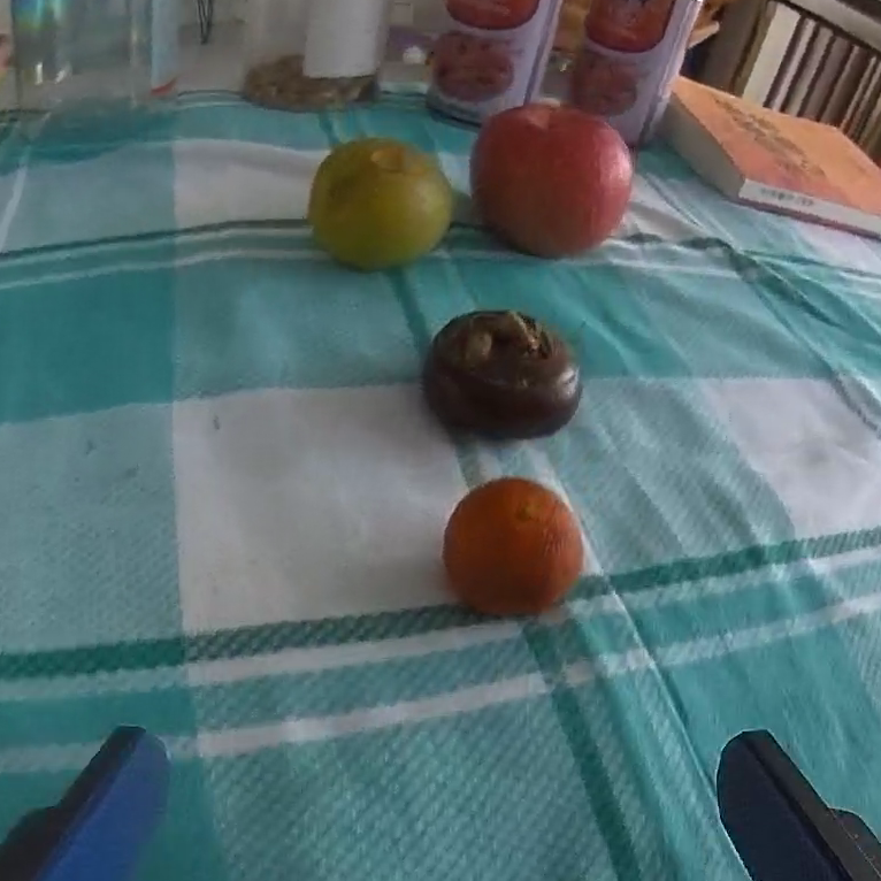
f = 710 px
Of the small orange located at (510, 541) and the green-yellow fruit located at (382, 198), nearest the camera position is the small orange.
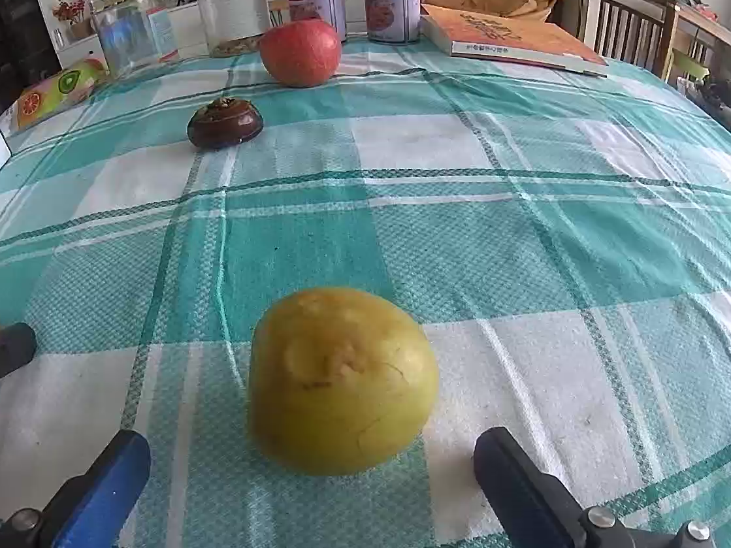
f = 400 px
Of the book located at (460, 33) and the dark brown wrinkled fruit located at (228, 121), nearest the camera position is the dark brown wrinkled fruit.
